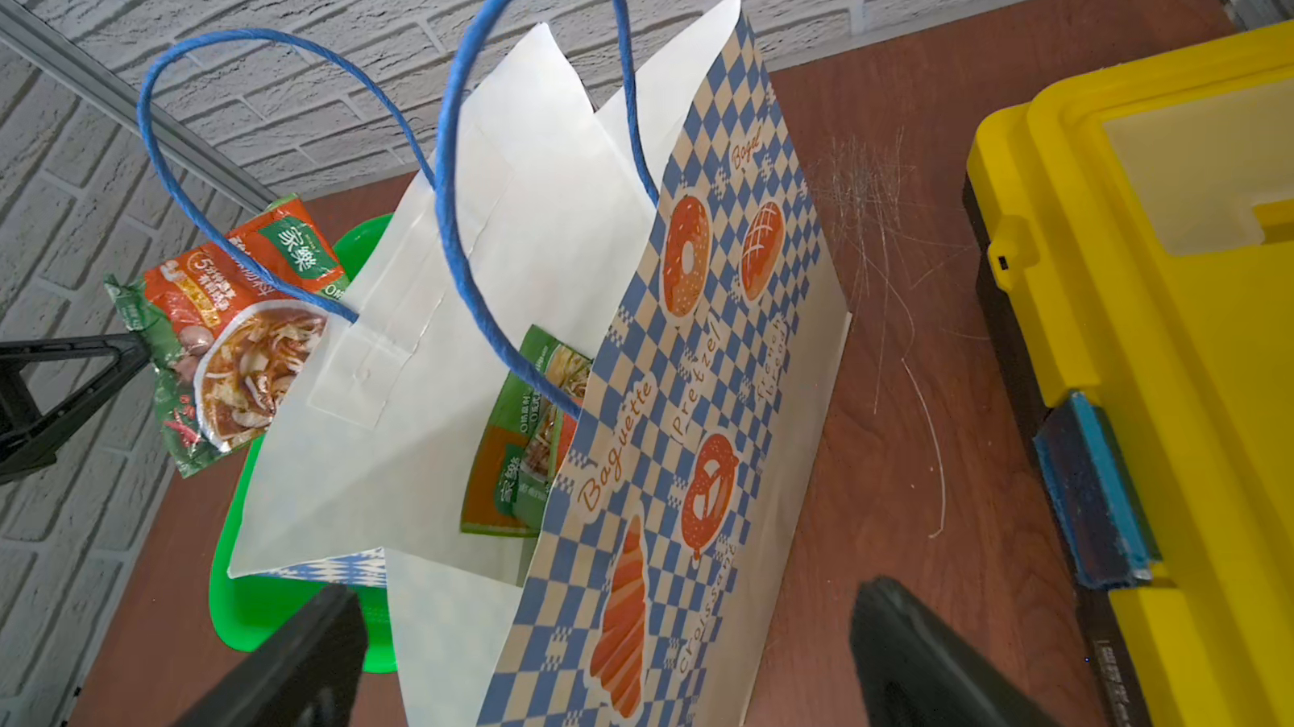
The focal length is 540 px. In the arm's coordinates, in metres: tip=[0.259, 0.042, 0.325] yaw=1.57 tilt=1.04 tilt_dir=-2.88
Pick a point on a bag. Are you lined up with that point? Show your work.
Bag: pixel (582, 642)
Spot straight below the gripper: (820, 637)
Gap right in the picture ≈ -0.052 m
Gap up in the picture ≈ -0.004 m
Picture right, in the arm's axes = (cos(yaw), sin(yaw)) = (cos(1.57), sin(1.57)) = (0.001, 1.000)
Picture up, in the arm's axes = (-sin(yaw), cos(yaw)) = (-1.000, 0.001)
Move = gap right × picture right + gap up × picture up = -0.052 × (0.001, 1.000) + (-0.004) × (-1.000, 0.001) = (0.004, -0.052) m
Target = tip + move = (0.259, 0.042) + (0.004, -0.052) = (0.263, -0.010) m
Length of the move = √(0.004² + (-0.052)²) = 0.052 m
Lined up (within 0.02 m)? 0.052 ≥ 0.02, so no
